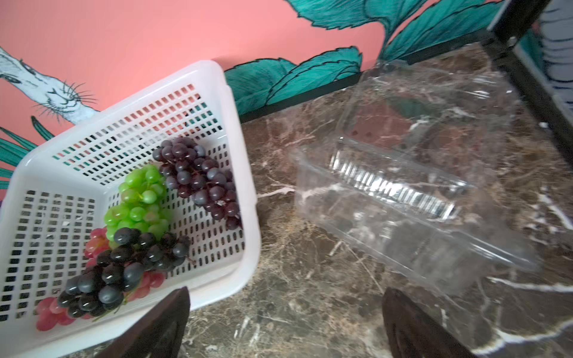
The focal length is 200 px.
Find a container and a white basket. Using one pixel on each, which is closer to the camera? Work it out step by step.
Container: at (392, 182), depth ≈ 25.6 cm
White basket: at (68, 177), depth ≈ 33.1 cm
Compare the depths: 25.6 < 33.1
Closer to the camera: container
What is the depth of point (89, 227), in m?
0.34
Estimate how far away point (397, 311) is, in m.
0.08
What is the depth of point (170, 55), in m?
0.28
